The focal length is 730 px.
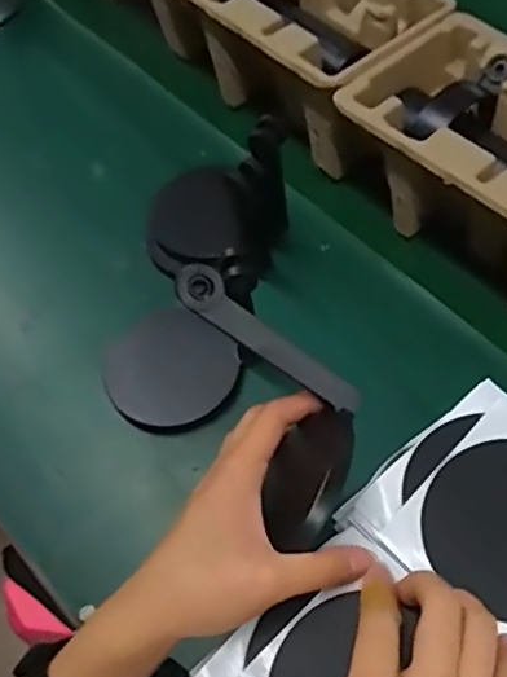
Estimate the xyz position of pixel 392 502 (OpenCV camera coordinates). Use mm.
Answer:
(73, 86, 368)

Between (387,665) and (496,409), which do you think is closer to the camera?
(387,665)

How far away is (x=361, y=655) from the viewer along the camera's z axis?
282 mm

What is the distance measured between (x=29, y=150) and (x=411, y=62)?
0.385 metres

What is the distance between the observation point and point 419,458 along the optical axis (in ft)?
1.235

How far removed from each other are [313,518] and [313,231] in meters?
0.336

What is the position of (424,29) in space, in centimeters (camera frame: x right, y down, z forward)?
(13.7, -24.0, 58.4)

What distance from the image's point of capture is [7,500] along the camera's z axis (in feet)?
1.760

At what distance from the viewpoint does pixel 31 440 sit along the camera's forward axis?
21.93 inches

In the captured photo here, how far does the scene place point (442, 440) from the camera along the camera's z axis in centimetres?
38.1

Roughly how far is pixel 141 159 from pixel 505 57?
1.070 ft

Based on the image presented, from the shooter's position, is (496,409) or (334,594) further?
(496,409)

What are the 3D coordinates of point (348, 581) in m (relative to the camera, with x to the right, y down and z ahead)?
(0.046, 0.116, 0.334)

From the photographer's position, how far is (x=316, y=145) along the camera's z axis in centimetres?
63.0

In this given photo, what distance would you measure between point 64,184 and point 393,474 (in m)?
0.474

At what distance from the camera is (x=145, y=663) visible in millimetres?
336

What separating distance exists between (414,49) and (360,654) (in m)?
0.463

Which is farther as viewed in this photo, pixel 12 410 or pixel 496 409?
pixel 12 410

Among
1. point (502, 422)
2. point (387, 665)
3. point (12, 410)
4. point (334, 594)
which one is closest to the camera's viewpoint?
point (387, 665)

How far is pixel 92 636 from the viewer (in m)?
0.332

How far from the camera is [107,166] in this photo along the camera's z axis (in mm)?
715

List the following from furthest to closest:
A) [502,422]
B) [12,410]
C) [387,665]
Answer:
[12,410] → [502,422] → [387,665]

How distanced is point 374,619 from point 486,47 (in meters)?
0.452
